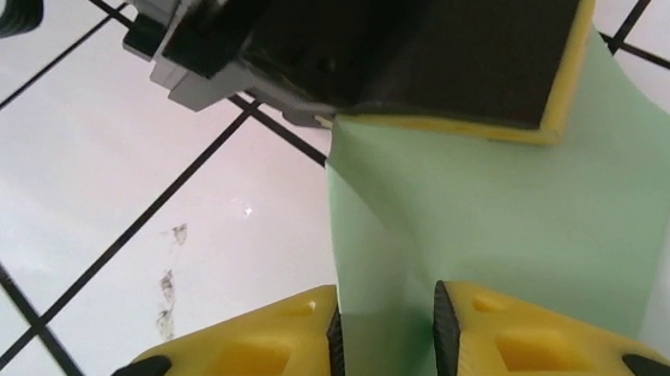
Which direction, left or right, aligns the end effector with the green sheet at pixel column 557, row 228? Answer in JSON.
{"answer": "right"}
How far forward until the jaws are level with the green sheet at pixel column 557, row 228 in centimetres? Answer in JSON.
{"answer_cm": 4.8}
